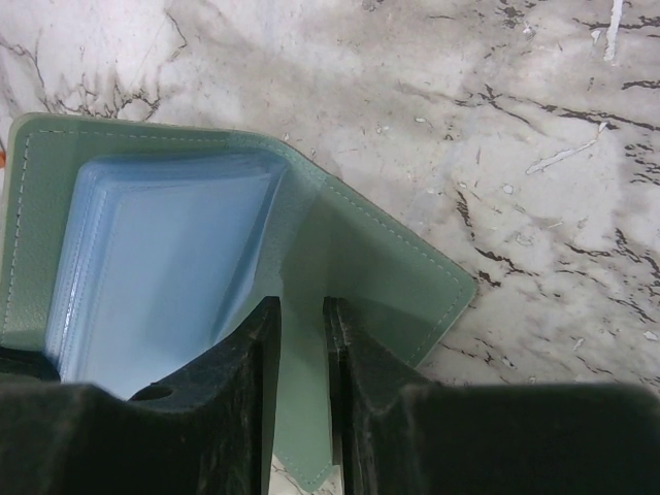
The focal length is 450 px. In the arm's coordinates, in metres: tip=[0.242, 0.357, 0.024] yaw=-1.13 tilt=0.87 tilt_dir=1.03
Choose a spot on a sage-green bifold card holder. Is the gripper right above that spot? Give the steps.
Sage-green bifold card holder: pixel (340, 252)
Where the gripper would land: (321, 297)
Offset right in the picture ≈ 0.008 m
Offset up in the picture ≈ 0.017 m
Picture right, in the arm's axes = (cos(yaw), sin(yaw)) = (cos(-1.13), sin(-1.13)) = (0.427, -0.904)
Picture up, in the arm's axes = (-sin(yaw), cos(yaw)) = (0.904, 0.427)
Move = offset right × picture right + offset up × picture up = 0.008 × (0.427, -0.904) + 0.017 × (0.904, 0.427) = (0.019, 0.000) m
Goal = tip + move = (0.242, 0.357) + (0.019, 0.000) = (0.261, 0.357) m
Length of the move = √(0.019² + 0.000²) = 0.019 m
Lined up (within 0.02 m)? 0.019 < 0.02, so yes
